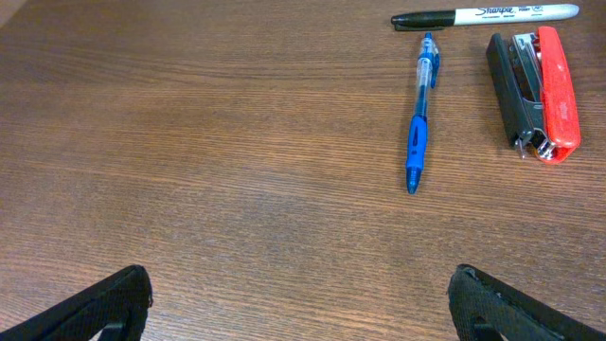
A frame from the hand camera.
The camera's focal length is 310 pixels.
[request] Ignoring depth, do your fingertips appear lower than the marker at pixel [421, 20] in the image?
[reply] Yes.
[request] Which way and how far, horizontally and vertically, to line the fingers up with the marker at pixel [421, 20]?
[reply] It needs 0.099 meters right and 0.073 meters up.
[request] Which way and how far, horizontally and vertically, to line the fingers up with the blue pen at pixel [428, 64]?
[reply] It needs 0.095 meters right and 0.043 meters up.
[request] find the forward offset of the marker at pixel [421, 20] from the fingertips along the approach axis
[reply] The marker at pixel [421, 20]: 0.216 meters.
